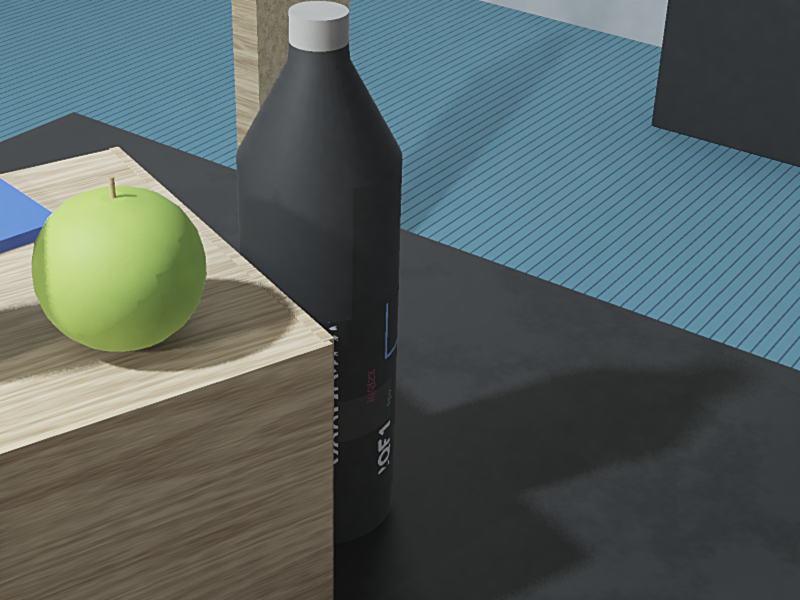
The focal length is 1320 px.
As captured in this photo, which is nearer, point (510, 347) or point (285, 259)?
point (285, 259)

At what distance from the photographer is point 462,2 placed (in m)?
4.244

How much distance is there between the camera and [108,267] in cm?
57.5

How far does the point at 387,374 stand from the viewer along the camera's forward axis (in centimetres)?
74.7

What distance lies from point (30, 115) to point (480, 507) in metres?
2.817

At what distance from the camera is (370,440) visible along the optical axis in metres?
0.756

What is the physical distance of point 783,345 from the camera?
8.317ft

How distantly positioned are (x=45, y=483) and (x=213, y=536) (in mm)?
102

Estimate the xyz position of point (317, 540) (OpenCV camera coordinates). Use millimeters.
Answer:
(-43, 125, 688)

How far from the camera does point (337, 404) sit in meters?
0.730

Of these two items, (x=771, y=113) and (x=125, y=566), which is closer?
(x=125, y=566)

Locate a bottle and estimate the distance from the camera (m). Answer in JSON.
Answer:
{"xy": [332, 241], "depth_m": 0.677}

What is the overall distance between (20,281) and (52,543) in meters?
0.150

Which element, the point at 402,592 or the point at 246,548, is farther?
the point at 402,592

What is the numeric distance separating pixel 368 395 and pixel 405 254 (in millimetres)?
361

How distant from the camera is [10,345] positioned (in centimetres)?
62.3

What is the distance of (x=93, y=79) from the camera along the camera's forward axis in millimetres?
3600

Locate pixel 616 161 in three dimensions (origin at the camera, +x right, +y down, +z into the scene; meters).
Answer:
(0.530, -0.339, 3.234)
